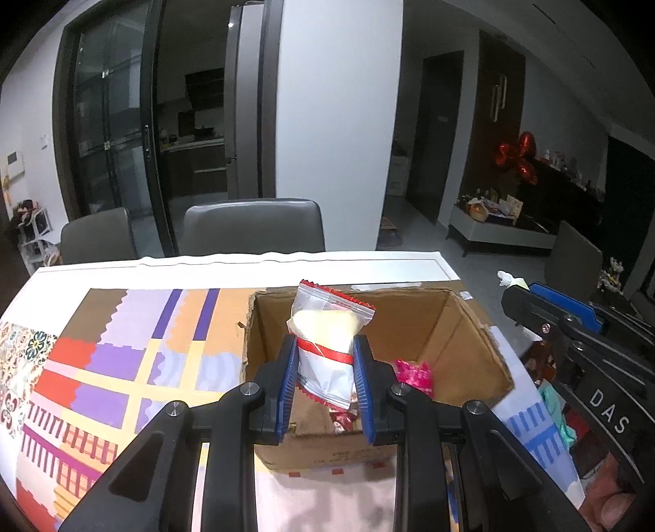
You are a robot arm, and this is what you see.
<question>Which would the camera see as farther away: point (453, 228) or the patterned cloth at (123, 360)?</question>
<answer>point (453, 228)</answer>
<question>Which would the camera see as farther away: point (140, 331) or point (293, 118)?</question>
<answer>point (293, 118)</answer>
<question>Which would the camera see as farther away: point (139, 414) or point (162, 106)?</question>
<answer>point (162, 106)</answer>
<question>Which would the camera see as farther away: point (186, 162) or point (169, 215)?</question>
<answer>point (186, 162)</answer>
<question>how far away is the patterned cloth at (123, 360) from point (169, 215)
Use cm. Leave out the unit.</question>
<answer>135.4</answer>
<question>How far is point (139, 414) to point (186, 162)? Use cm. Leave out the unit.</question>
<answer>331.2</answer>
